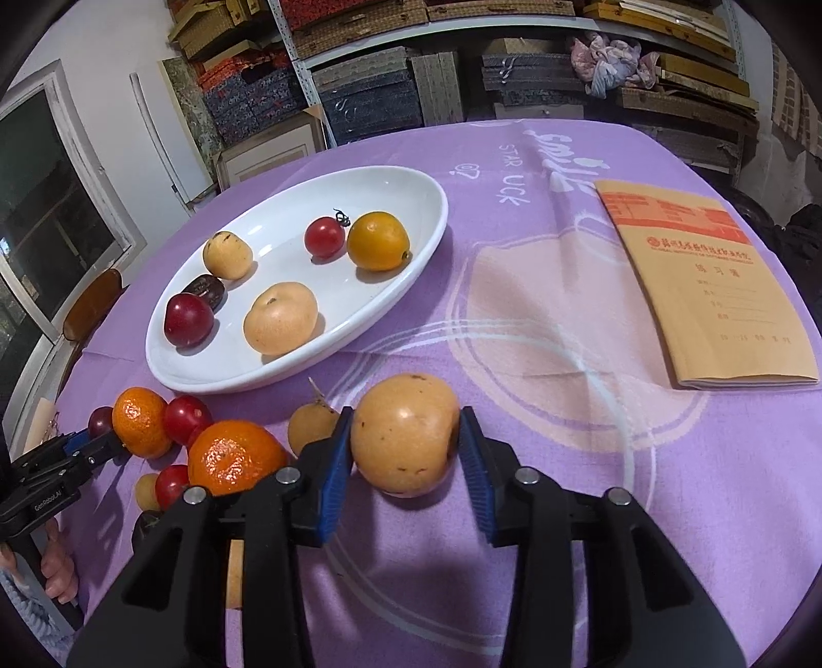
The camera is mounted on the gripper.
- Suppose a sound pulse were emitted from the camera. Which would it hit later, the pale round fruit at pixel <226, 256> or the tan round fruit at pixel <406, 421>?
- the pale round fruit
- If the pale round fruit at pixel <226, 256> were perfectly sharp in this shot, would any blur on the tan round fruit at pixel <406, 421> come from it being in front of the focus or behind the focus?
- in front of the focus
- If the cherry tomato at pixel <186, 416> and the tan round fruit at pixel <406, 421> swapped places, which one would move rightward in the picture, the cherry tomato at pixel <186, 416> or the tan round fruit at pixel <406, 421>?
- the cherry tomato
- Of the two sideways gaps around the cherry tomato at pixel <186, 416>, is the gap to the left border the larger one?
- no
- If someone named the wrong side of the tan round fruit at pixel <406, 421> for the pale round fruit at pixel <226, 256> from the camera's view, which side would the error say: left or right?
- right
